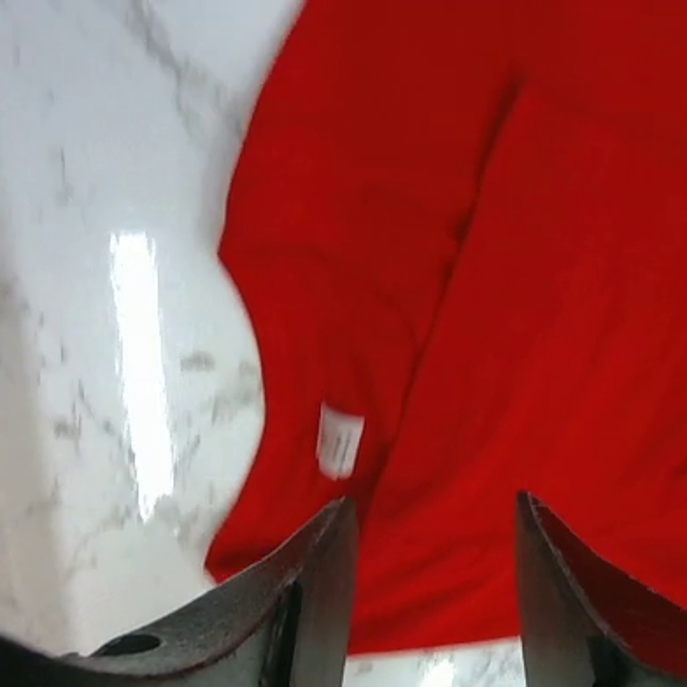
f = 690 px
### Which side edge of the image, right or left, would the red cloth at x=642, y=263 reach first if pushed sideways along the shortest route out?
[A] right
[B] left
[A] right

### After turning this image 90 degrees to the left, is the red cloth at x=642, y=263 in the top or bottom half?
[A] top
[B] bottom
[A] top

